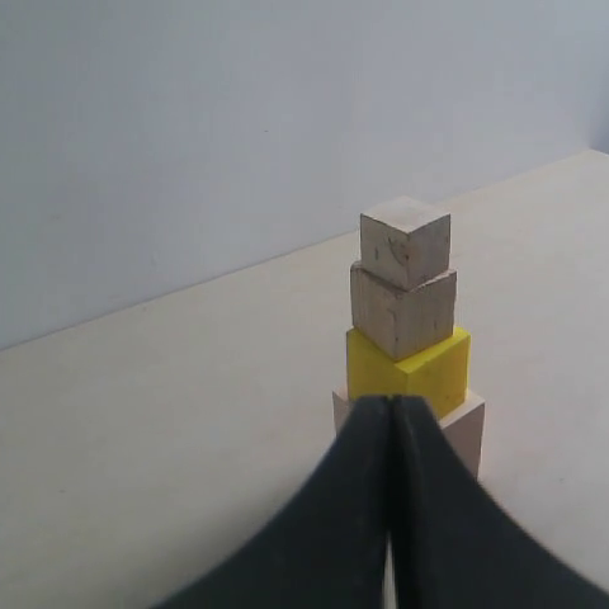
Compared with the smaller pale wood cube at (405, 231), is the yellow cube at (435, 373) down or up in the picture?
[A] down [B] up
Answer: A
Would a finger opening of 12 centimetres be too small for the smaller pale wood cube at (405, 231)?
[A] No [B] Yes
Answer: A
